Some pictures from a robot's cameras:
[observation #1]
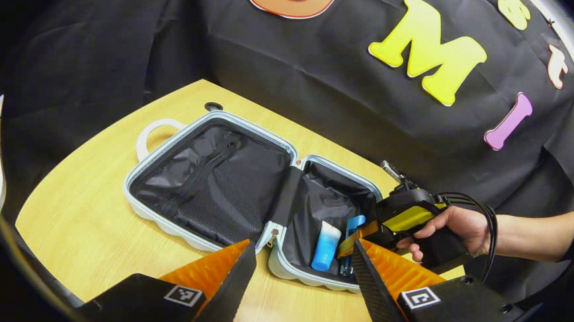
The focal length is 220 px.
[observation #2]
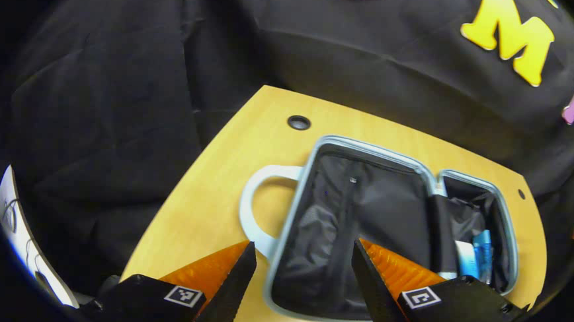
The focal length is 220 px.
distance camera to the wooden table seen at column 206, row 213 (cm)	27
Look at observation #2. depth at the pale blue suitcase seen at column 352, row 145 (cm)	34
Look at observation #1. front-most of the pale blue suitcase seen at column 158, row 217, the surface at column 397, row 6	pale blue suitcase seen at column 158, row 217
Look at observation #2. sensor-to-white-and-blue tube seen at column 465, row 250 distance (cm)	25
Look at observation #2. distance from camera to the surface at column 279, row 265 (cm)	19
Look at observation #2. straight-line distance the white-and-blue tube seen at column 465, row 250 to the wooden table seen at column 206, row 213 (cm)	45
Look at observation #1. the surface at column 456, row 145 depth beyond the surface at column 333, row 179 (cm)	10
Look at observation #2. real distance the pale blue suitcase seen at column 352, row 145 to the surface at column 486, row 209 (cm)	39
